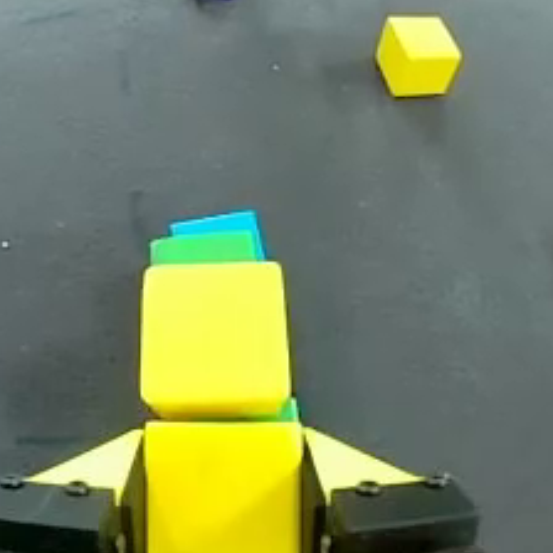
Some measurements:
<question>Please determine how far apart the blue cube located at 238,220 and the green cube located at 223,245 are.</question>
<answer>~3.7 cm</answer>
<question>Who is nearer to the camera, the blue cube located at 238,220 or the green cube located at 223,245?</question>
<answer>the green cube</answer>
